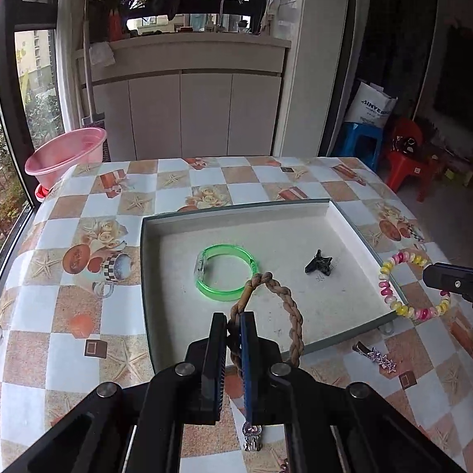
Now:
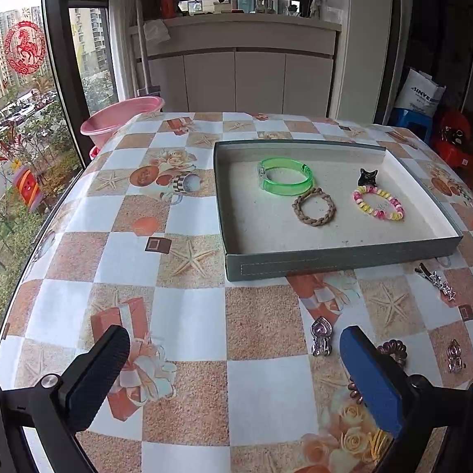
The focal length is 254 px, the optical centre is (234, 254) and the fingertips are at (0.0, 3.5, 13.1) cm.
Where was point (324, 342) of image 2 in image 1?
[254, 441]
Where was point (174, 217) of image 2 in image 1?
[107, 313]
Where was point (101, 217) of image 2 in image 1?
[40, 314]
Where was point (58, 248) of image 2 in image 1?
[8, 349]
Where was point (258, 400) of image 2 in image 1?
out of view
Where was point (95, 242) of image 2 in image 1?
[39, 345]
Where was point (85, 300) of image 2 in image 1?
[41, 406]
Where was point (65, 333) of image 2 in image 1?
[33, 436]
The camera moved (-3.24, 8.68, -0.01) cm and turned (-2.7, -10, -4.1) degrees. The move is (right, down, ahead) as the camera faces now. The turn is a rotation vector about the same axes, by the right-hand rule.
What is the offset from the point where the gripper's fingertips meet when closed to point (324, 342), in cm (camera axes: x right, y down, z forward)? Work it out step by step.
Match in image 1: (254, 441)
Lens distortion: too large to triangulate
Depth by eye ≈ 17.7 cm
Right of the camera ≈ 6.9 cm
Down from the camera ≈ 6.7 cm
Offset = (right, down, depth) - fingertips = (6.9, 6.7, 17.7) - (0.0, 3.5, 13.1) = (6.9, 3.2, 4.6) cm
Between the fingers? no
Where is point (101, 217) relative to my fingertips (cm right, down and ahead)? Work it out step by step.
Match in image 1: (40, 314)
Lens distortion: too large to triangulate
Depth by eye ≈ 26.9 cm
Right of the camera ≈ -15.8 cm
Down from the camera ≈ -4.4 cm
Offset = (right, down, depth) - fingertips = (-15.8, -4.4, 26.9) - (0.0, 3.5, 13.1) = (-15.8, -7.9, 13.8) cm
Between the fingers? no
